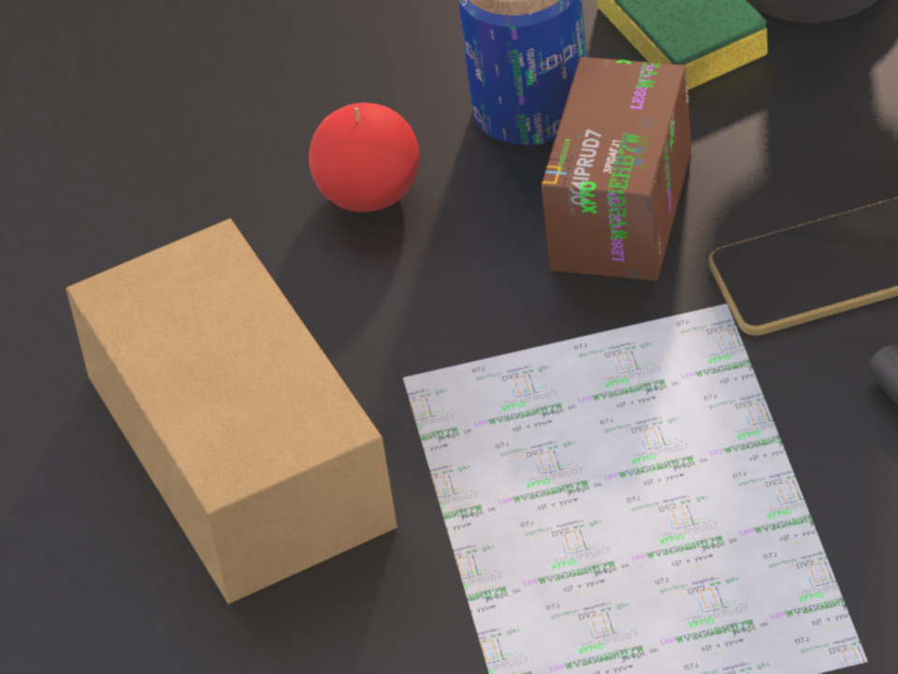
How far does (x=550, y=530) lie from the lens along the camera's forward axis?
204.2 centimetres

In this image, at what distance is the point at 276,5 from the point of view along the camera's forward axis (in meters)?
2.40

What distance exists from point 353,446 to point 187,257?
0.20m

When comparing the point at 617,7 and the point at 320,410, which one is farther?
the point at 617,7

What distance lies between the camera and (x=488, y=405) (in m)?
2.12

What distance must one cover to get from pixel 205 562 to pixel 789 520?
348 millimetres

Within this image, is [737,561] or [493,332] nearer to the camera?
[737,561]

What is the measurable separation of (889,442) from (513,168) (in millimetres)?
345

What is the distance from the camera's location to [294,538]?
6.615ft

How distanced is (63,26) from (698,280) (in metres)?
0.52

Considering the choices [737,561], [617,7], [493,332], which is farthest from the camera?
[617,7]

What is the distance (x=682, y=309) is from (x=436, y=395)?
167mm

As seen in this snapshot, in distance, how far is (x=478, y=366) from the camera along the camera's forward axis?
213.9 cm

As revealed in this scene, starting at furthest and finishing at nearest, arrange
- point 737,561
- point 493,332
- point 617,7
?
point 617,7 → point 493,332 → point 737,561

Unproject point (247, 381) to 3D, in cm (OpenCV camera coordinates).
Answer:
(-12.0, 2.6, 203.6)

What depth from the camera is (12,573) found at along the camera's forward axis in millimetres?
2060

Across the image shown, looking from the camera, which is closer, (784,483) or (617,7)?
(784,483)

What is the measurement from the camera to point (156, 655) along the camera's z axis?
6.579 ft

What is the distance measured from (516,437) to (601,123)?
218 millimetres

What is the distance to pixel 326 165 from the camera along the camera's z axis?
2.21 meters

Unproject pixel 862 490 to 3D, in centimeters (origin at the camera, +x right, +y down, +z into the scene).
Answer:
(24.7, 9.2, 203.9)

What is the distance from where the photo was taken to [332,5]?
2.39m

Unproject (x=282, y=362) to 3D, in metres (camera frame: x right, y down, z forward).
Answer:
(-0.100, 0.015, 2.043)
